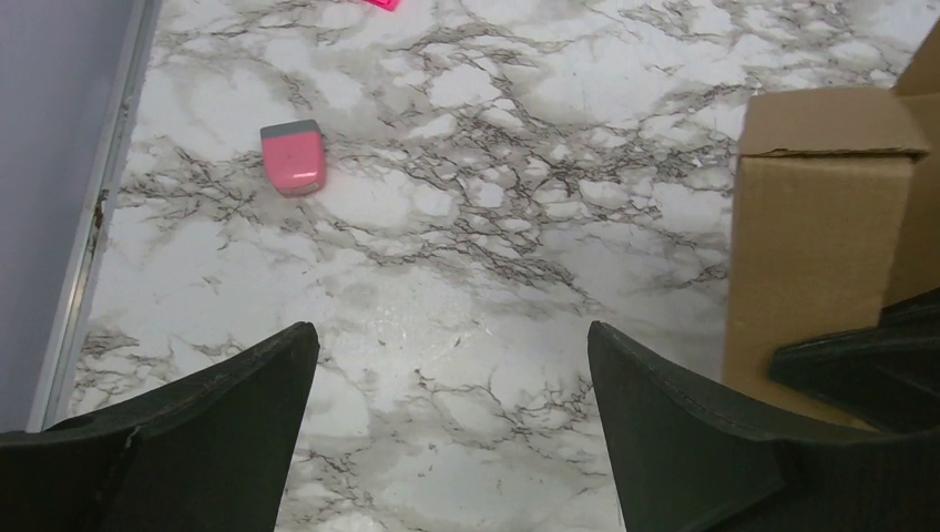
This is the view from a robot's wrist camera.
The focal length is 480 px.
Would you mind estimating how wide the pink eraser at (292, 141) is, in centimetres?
4.3 cm
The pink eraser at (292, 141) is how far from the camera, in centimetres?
36.2 cm
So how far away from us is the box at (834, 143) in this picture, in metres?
0.159 m
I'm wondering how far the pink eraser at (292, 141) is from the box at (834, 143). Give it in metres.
0.333 m
